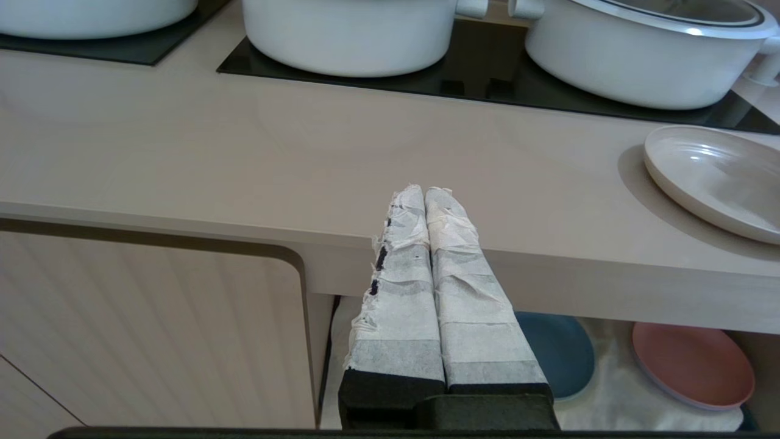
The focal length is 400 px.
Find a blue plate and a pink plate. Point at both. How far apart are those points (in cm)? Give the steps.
Blue plate: at (559, 340), depth ≈ 76.4 cm
Pink plate: at (694, 361), depth ≈ 74.8 cm
Gap across the image ≈ 25.6 cm
Depth gap = 76.4 - 74.8 = 1.6 cm
Straight-line distance = √(gap across the image² + depth gap²) = √(25.6² + 1.6²) = 25.6 cm
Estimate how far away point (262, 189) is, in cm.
36.4
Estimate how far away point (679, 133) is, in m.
0.504
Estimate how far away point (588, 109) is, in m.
0.554
